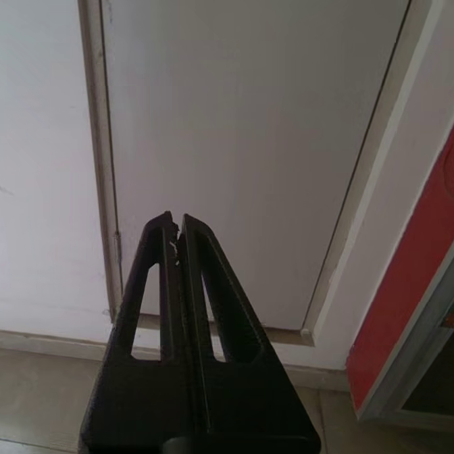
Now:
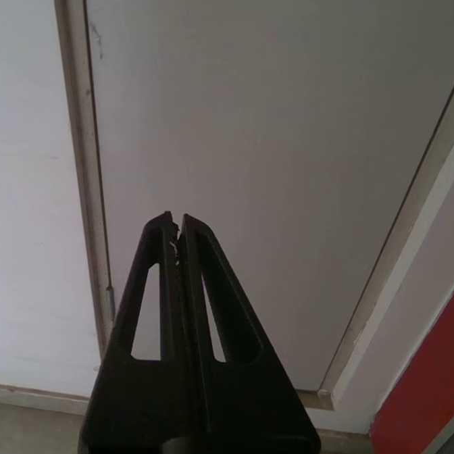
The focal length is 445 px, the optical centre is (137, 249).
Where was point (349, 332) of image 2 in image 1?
[324, 271]
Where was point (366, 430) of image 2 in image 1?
[343, 366]
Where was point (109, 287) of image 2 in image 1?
[117, 232]
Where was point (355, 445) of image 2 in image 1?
[335, 381]
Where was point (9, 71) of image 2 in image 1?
[36, 36]
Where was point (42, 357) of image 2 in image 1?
[57, 303]
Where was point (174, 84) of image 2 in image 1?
[171, 46]
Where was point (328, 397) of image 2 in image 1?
[309, 335]
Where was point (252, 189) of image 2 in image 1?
[236, 138]
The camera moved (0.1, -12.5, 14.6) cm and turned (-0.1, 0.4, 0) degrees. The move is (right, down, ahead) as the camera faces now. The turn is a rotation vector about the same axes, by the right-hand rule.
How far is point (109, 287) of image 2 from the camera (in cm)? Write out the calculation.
Match in image 1: (117, 232)
Lens distortion: small
Corrected for the turn = (117, 232) rotated by (0.1, -0.4, 0) degrees = (114, 231)
Disparity in y = 231 − 287 = -56 px
Pixels from centre = 231 − 249 = -18 px
Depth = (focal length × move down − pixels from centre × move ahead) ÷ disparity = (445 × (-12.5) − (-18) × 14.6) ÷ (-56) = (-5562.5 − (-262.8)) ÷ (-56) = -5299.7 ÷ (-56) = 94.6 cm
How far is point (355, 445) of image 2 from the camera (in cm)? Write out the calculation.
Match in image 1: (335, 381)
Lens distortion: small
Corrected for the turn = (335, 381) rotated by (0.1, -0.4, 0) degrees = (331, 380)
Disparity in y = 380 − 445 = -65 px
Pixels from centre = 380 − 249 = 131 px
Depth = (focal length × move down − pixels from centre × move ahead) ÷ disparity = (445 × (-12.5) − 131 × 14.6) ÷ (-65) = (-5562.5 − 1912.6) ÷ (-65) = -7475.1 ÷ (-65) = 115.0 cm
